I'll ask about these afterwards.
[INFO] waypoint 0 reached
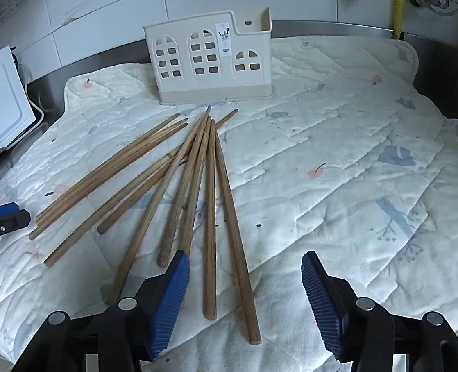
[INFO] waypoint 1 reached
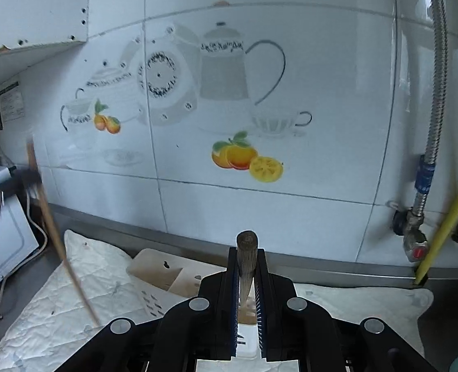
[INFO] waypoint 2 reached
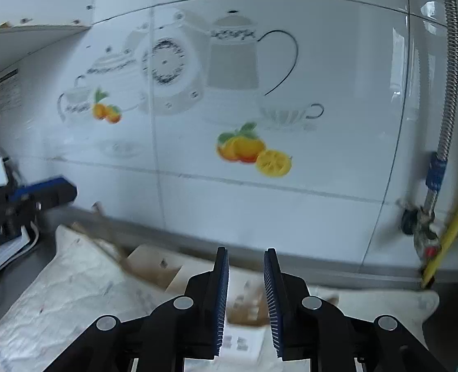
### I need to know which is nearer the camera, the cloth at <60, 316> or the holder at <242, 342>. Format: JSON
{"answer": "holder"}

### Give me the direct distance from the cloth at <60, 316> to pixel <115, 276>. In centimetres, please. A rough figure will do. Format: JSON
{"answer_cm": 15}

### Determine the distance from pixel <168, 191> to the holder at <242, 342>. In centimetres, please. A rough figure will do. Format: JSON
{"answer_cm": 25}

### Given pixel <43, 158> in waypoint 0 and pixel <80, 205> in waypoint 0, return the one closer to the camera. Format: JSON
{"answer": "pixel <80, 205> in waypoint 0"}

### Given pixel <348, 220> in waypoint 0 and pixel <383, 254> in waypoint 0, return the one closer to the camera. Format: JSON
{"answer": "pixel <383, 254> in waypoint 0"}

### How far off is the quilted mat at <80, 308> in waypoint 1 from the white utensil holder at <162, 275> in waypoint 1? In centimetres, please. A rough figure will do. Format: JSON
{"answer_cm": 23}

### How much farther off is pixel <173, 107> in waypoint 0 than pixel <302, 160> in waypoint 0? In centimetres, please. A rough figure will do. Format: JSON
{"answer_cm": 15}

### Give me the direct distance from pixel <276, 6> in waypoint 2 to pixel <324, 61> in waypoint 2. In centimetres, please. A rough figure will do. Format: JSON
{"answer_cm": 9}

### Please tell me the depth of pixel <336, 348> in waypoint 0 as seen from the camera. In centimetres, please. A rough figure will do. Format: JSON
{"answer_cm": 6}

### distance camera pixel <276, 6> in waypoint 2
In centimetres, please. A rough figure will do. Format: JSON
{"answer_cm": 24}

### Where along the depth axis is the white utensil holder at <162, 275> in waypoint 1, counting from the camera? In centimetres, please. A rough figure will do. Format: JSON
{"answer_cm": 36}

